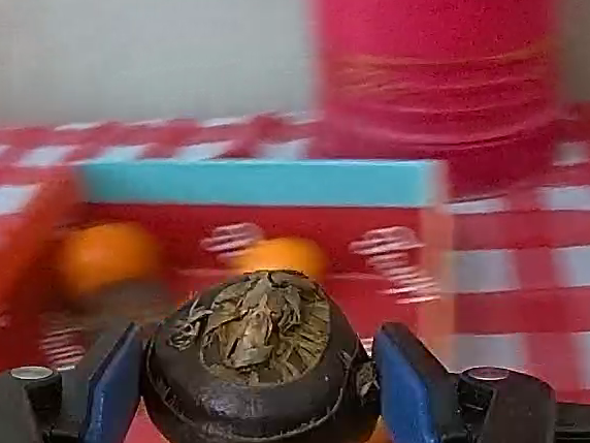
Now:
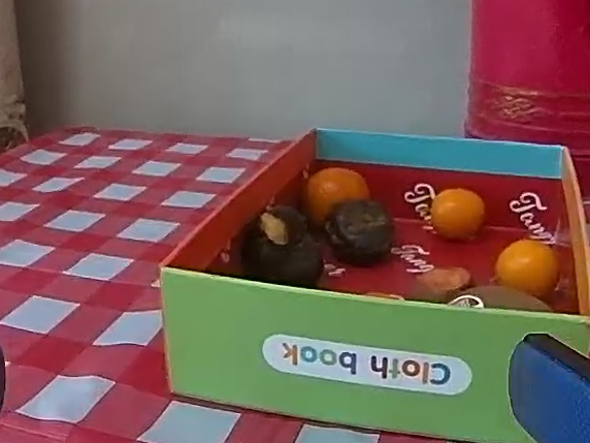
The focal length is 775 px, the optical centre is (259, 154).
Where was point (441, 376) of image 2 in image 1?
out of view
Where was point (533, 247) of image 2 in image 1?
hidden
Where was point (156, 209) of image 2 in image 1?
out of view
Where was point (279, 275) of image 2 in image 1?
out of view
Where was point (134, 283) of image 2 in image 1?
out of view
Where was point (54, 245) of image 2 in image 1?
out of view
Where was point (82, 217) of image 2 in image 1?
out of view
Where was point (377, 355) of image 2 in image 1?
out of view
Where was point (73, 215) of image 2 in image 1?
out of view
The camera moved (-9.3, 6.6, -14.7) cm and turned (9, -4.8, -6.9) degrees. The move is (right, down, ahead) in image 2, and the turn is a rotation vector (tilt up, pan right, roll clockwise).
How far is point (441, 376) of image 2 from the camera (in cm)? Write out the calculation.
Match in image 1: out of view, so can't triangulate
Estimated depth ≈ 26.1 cm
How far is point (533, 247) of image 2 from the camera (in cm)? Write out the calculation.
Match in image 1: hidden, so can't triangulate
Estimated depth ≈ 36.6 cm
